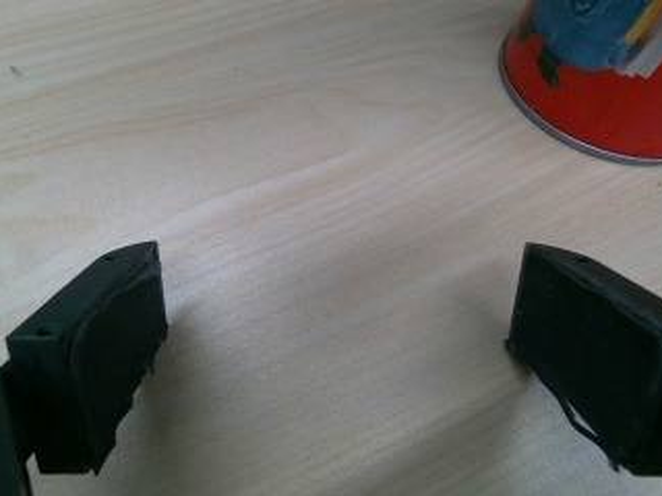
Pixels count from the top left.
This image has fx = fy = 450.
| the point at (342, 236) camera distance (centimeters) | 11.6 |
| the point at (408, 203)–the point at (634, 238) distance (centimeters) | 5.9 |
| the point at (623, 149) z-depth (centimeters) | 12.9 |
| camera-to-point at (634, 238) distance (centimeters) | 12.1 |
